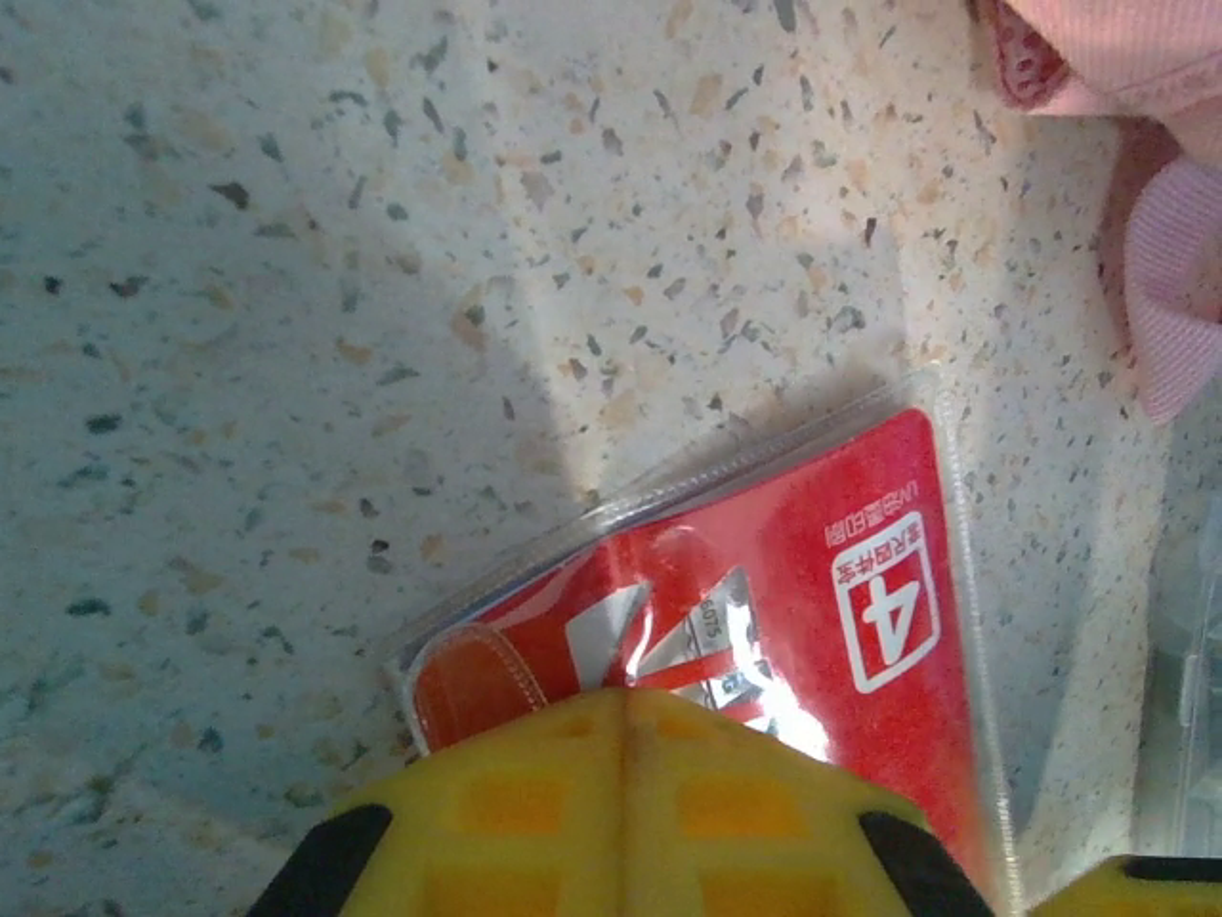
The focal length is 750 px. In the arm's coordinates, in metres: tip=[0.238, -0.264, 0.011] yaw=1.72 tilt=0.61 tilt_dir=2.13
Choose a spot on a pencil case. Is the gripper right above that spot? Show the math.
Pencil case: at (783, 595)
Where the gripper would land: (614, 724)
Gap right in the picture: about 0.023 m
Gap up in the picture: about 0.015 m
Picture right, in the arm's axes = (cos(yaw), sin(yaw)) = (cos(1.72), sin(1.72)) = (-0.149, 0.989)
Picture up, in the arm's axes = (-sin(yaw), cos(yaw)) = (-0.989, -0.149)
Move = gap right * picture right + gap up * picture up = 0.023 * (-0.149, 0.989) + 0.015 * (-0.989, -0.149) = (-0.018, 0.021) m
Goal = tip + move = (0.238, -0.264) + (-0.018, 0.021) = (0.220, -0.243) m
Distance to move = sqrt((-0.018)^2 + 0.021^2) = 0.028 m
Lined up (within 0.02 m)? 0.028 >= 0.02, so no
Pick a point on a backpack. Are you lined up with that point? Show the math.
Backpack: at (1156, 251)
Where the gripper would land: (614, 724)
Gap right in the picture: about 0.110 m
Gap up in the picture: about 0.060 m
Picture right, in the arm's axes = (cos(yaw), sin(yaw)) = (cos(1.72), sin(1.72)) = (-0.149, 0.989)
Picture up, in the arm's axes = (-sin(yaw), cos(yaw)) = (-0.989, -0.149)
Move = gap right * picture right + gap up * picture up = 0.110 * (-0.149, 0.989) + 0.060 * (-0.989, -0.149) = (-0.076, 0.100) m
Goal = tip + move = (0.238, -0.264) + (-0.076, 0.100) = (0.162, -0.164) m
Distance to move = sqrt((-0.076)^2 + 0.100^2) = 0.126 m
Lined up (within 0.02 m)? 0.126 >= 0.02, so no
